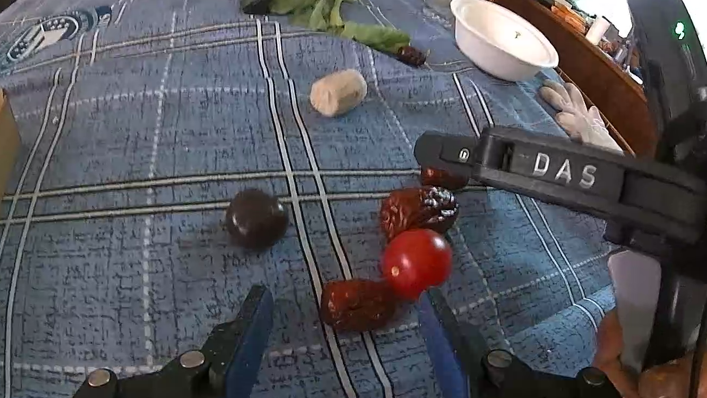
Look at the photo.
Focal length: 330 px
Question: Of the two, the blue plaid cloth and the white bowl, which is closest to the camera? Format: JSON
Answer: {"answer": "blue plaid cloth"}

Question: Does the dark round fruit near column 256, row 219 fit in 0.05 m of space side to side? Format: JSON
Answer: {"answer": true}

